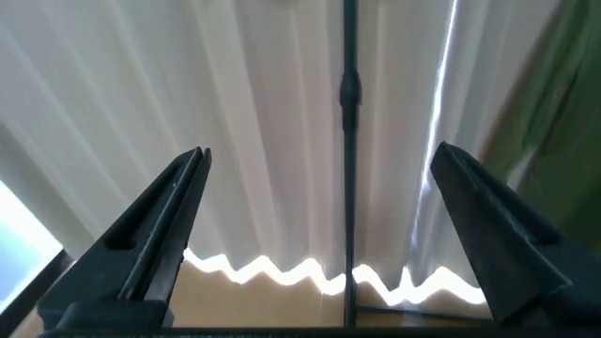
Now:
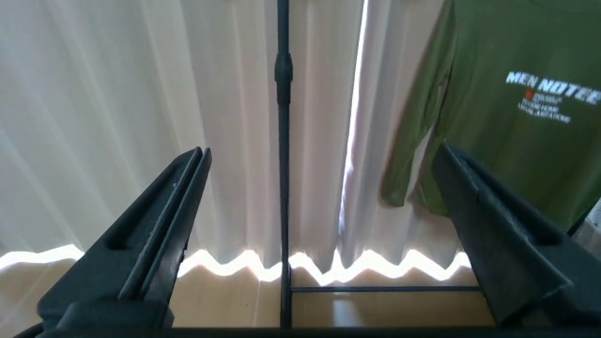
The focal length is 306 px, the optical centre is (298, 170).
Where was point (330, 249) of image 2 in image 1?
[399, 265]
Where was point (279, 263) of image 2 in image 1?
[342, 275]
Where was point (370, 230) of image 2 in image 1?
[447, 249]
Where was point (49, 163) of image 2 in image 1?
[124, 173]
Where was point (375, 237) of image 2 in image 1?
[452, 256]
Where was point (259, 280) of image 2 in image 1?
[322, 292]
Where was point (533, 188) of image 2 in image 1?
out of view
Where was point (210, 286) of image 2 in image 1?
[272, 295]
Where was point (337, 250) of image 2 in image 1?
[407, 267]
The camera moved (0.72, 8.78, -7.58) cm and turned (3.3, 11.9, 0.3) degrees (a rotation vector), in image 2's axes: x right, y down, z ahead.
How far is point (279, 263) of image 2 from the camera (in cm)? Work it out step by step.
Same point in image 1: (342, 275)
Lens distortion: small
With the camera's turn undone = (342, 275) rotated by (-3.3, -11.9, -0.3) degrees = (279, 294)
Parallax in y = 294 - 263 = 31 px
Pixels from centre = 294 - 170 = 124 px
Depth = (focal length × move down - pixels from centre × move ahead) / parallax = (306 × 8.78 - 124 × (-7.58)) / 31 = (2686.68 - (-939.92)) / 31 = 3626.6 / 31 = 117.0 cm
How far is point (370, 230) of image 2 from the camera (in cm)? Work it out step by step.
Same point in image 1: (447, 249)
Lens distortion: small
With the camera's turn undone = (447, 249) rotated by (-3.3, -11.9, -0.3) degrees = (377, 261)
Parallax in y = 261 - 230 = 31 px
Pixels from centre = 261 - 170 = 91 px
Depth = (focal length × move down - pixels from centre × move ahead) / parallax = (306 × 8.78 - 91 × (-7.58)) / 31 = (2686.68 - (-689.78)) / 31 = 3376.46 / 31 = 108.9 cm
